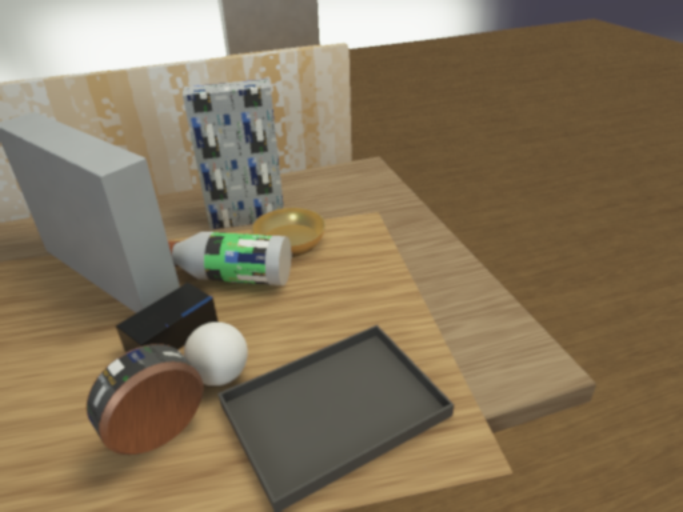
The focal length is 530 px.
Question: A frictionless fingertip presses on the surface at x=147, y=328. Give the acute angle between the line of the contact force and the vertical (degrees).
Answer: 1

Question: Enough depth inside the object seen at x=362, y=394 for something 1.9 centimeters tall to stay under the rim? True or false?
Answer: false

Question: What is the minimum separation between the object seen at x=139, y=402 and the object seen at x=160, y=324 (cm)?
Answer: 5.5

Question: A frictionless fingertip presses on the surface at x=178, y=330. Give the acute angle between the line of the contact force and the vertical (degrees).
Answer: 89

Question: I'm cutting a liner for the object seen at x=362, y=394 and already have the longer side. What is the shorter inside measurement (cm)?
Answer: 11.3

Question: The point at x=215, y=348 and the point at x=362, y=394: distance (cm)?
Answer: 13.6

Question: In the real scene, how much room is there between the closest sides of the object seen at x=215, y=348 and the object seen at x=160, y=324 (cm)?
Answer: 3.1

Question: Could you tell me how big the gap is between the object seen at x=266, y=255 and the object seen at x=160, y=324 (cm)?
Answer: 3.1

